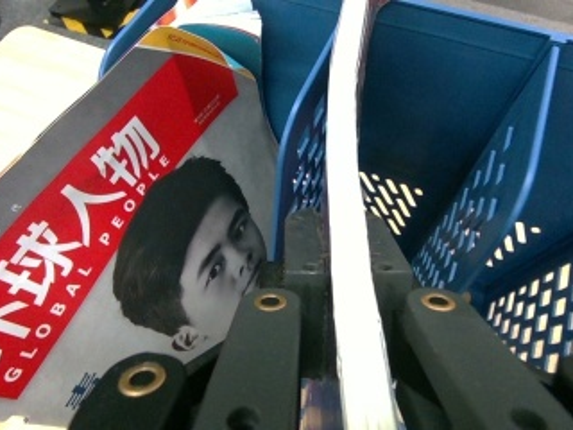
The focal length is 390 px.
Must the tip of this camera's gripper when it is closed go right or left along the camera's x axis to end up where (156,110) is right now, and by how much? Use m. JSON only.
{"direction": "left", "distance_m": 0.073}

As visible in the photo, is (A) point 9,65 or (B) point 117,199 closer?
(B) point 117,199

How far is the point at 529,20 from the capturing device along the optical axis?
4.370 feet

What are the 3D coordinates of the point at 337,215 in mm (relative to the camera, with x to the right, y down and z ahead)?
(10, 0, 77)

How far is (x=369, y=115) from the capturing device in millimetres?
231

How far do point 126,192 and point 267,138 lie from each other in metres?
0.117

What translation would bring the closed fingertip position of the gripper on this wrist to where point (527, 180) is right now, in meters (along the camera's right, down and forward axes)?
(0.067, -0.018, 0.012)

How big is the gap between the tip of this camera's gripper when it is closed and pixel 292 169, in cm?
5.9

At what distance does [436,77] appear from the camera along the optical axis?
0.188m

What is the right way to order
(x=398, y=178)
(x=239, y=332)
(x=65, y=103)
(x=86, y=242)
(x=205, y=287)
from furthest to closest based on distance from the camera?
(x=65, y=103), (x=398, y=178), (x=205, y=287), (x=86, y=242), (x=239, y=332)

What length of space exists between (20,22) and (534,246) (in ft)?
6.146

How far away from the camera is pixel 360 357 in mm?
64

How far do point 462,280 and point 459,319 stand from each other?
103 mm

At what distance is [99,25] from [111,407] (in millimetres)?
1722

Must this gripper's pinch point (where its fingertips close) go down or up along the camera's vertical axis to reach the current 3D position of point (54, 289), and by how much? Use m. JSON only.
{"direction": "down", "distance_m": 0.026}

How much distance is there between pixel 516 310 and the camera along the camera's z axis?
29.2 cm

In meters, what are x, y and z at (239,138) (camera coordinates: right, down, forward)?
(-0.030, -0.049, 0.249)

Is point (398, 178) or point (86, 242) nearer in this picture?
point (86, 242)

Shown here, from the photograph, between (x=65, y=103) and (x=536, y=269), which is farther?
(x=65, y=103)

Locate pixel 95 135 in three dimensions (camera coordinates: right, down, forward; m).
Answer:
(-0.081, -0.034, 0.166)

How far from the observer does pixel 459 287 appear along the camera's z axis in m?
0.157

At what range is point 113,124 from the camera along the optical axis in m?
0.171

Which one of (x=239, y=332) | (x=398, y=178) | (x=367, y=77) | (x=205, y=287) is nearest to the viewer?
(x=239, y=332)

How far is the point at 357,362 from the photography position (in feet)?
0.209

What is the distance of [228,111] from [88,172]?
89 millimetres

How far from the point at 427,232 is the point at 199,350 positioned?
0.191 m

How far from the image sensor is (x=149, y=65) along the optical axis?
0.173 meters
